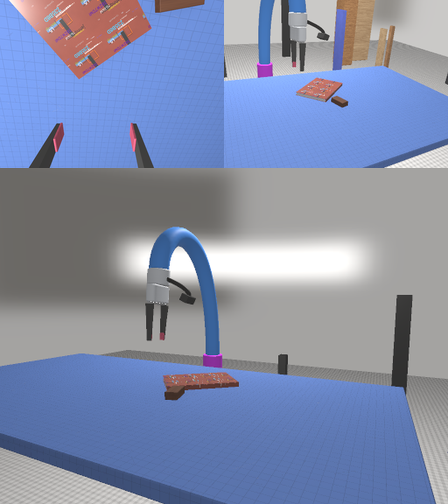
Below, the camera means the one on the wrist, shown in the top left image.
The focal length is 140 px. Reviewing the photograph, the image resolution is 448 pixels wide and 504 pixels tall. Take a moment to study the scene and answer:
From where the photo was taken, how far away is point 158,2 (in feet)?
0.71

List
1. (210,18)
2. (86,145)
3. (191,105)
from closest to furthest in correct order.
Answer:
(210,18)
(191,105)
(86,145)

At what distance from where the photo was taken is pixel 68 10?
209mm

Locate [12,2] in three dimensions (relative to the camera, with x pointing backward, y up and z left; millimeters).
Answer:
(-199, 112, 136)

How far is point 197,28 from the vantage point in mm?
253

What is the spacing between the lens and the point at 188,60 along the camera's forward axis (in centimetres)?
27.7

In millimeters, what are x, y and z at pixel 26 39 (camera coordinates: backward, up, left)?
(-233, 73, 138)

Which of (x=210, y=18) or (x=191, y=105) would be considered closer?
(x=210, y=18)

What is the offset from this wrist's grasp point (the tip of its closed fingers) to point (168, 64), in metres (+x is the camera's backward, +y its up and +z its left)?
(-0.124, 0.084, -0.123)

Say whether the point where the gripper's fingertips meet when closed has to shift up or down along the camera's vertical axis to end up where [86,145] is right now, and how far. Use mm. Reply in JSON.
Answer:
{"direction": "down", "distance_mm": 101}

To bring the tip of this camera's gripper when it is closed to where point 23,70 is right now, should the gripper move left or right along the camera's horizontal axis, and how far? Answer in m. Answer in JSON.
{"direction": "left", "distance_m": 0.140}

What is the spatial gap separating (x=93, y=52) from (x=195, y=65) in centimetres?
19.9

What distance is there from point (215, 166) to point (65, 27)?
54.5 cm

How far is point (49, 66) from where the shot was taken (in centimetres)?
25.6

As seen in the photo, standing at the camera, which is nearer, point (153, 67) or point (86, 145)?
point (153, 67)

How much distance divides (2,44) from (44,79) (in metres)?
0.08

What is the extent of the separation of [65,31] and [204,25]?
9.25 inches

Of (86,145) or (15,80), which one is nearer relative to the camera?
(15,80)

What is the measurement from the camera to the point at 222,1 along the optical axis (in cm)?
23.7

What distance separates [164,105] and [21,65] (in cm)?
29.2

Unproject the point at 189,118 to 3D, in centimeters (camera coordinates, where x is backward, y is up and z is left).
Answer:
(-34.0, -8.0, -18.3)

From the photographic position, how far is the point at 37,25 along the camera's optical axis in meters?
0.21

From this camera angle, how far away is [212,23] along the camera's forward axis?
9.90 inches

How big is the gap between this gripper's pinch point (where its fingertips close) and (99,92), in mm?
138

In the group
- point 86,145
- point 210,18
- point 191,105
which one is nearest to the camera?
point 210,18

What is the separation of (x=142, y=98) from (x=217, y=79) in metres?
0.16

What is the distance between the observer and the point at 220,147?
39.7 cm
